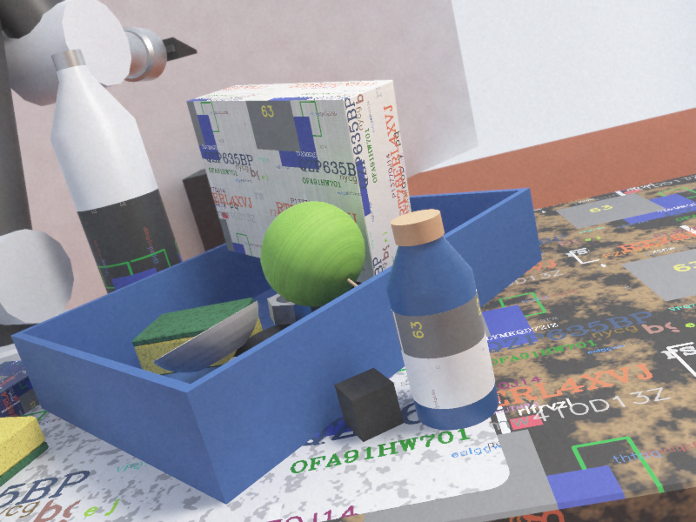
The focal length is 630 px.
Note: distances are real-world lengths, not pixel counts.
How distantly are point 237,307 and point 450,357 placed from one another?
274 millimetres

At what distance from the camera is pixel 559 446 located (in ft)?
1.124

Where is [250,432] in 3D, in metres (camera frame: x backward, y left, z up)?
(-0.378, 0.059, -0.104)

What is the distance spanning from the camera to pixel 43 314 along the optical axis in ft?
2.248

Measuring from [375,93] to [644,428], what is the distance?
12.37 inches

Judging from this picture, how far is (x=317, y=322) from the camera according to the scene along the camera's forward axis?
0.415 metres

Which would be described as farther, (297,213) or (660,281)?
(660,281)

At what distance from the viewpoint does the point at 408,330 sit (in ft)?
1.221

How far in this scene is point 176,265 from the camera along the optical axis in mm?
667

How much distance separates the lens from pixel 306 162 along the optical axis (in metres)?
0.540

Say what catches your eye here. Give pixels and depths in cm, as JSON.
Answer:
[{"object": "bowl", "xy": [212, 343], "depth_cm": 44.7}, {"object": "bottle", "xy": [109, 178], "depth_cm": 63.6}, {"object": "nut", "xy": [285, 311], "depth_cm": 51.3}]

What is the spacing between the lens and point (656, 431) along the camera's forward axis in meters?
0.335

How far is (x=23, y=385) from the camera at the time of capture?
0.578 m

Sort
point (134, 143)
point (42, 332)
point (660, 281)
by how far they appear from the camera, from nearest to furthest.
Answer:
point (660, 281)
point (42, 332)
point (134, 143)

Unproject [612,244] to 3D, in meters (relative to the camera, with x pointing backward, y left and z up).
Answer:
(-0.623, -0.263, 0.017)

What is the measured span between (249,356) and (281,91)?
28.5 centimetres

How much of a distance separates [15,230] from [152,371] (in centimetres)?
25.2

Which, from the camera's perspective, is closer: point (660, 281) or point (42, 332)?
point (660, 281)
